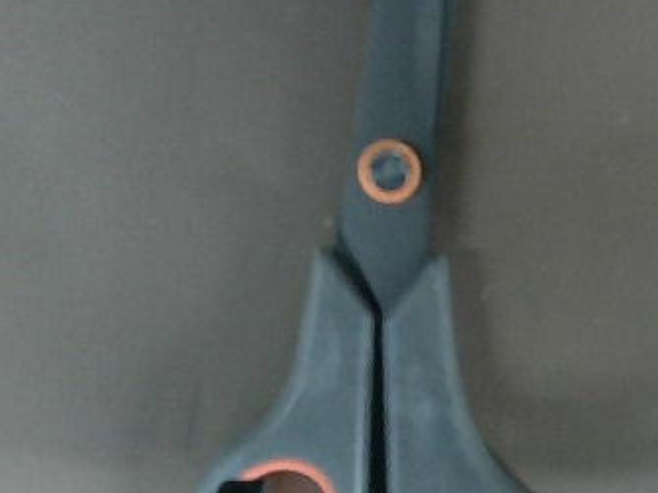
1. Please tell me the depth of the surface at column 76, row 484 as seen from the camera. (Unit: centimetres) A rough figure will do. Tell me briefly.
19 centimetres or so.
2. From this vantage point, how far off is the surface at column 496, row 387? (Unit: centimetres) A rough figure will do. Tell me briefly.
Somewhere near 17 centimetres.
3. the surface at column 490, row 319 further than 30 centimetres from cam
no
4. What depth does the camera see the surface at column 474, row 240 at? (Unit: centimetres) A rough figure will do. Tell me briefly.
Maybe 17 centimetres.
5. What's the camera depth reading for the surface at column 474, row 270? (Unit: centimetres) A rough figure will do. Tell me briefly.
Somewhere near 17 centimetres.
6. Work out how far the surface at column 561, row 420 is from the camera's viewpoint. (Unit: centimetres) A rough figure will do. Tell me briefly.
Somewhere near 17 centimetres.
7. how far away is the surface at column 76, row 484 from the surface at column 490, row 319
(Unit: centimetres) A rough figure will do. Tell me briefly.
Around 9 centimetres.
